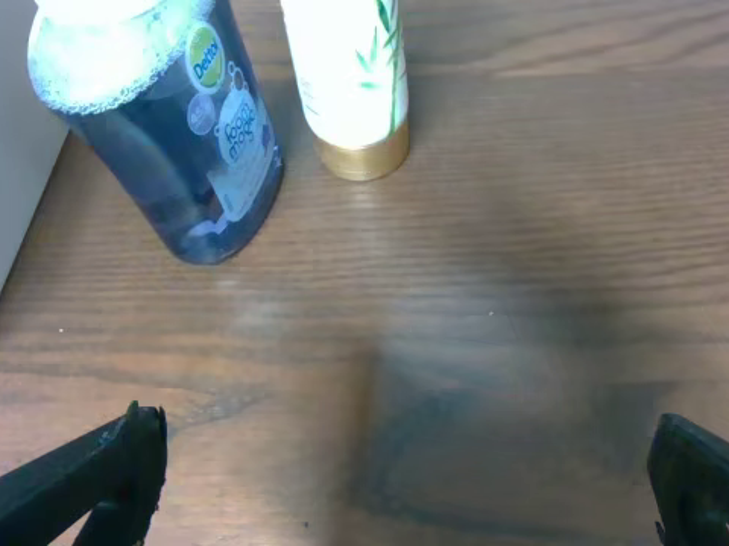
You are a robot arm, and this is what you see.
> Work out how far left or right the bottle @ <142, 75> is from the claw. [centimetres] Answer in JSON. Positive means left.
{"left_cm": 8.2}
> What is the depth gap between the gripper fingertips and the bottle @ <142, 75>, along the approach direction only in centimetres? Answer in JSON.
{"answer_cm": 9.0}
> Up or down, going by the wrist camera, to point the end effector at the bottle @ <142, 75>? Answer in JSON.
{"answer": "up"}
